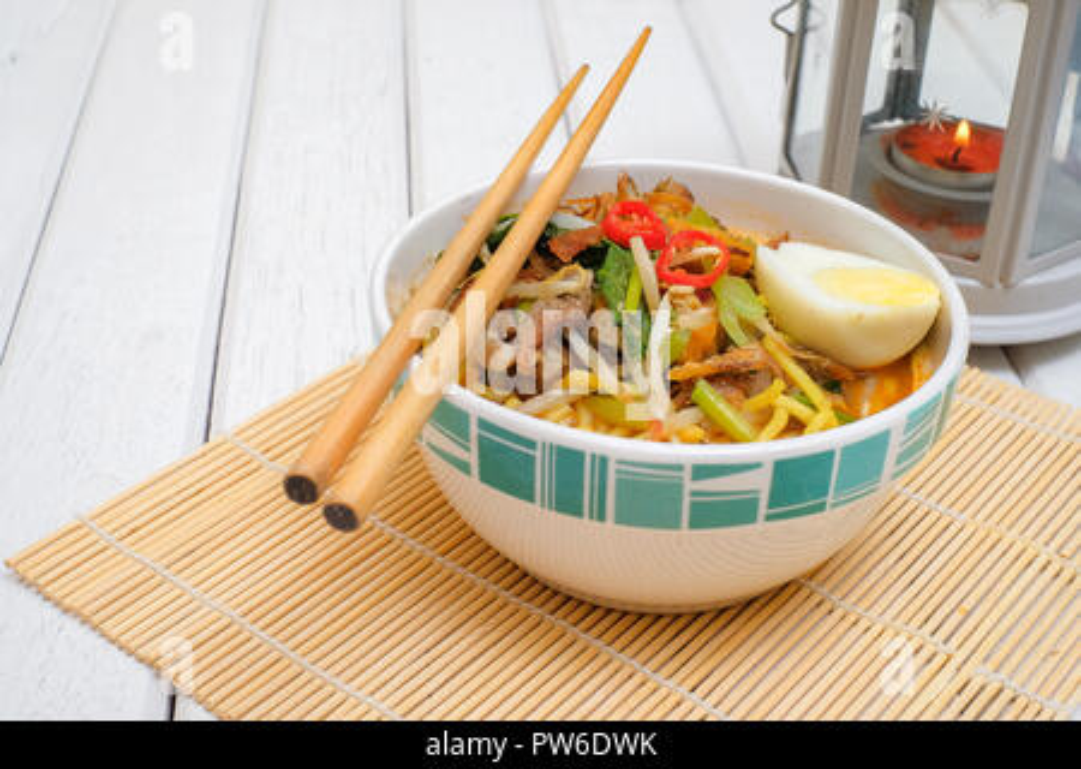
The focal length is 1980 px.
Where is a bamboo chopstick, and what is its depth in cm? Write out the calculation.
Location: (467, 325)
Opposite edges: (337, 527), (649, 32)
Apparent size = sqrt((649 - 337)**2 + (527 - 32)**2) = 585 px
Real size ~ 14.6 cm
Distance from the camera = focal length * real size / apparent size = 1980 * 14.6 / 585 = 49.4 cm
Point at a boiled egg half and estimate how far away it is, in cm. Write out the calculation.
Location: (846, 301)
Opposite edges: (755, 272), (928, 328)
Apparent size = sqrt((928 - 755)**2 + (328 - 272)**2) = 182 px
Real size ~ 5.2 cm
Distance from the camera = focal length * real size / apparent size = 1980 * 5.2 / 182 = 56.6 cm
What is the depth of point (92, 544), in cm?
58.8
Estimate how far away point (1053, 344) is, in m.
0.72
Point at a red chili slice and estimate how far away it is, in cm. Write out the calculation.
Location: (683, 272)
Opposite edges: (657, 267), (729, 255)
Apparent size = sqrt((729 - 657)**2 + (267 - 255)**2) = 73 px
Real size ~ 2.1 cm
Distance from the camera = focal length * real size / apparent size = 1980 * 2.1 / 73 = 57.0 cm
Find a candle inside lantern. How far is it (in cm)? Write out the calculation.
Location: (950, 155)
Opposite edges: (890, 147), (1000, 157)
Apparent size = sqrt((1000 - 890)**2 + (157 - 147)**2) = 110 px
Real size ~ 3.8 cm
Distance from the camera = focal length * real size / apparent size = 1980 * 3.8 / 110 = 68.4 cm
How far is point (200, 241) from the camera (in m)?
0.78
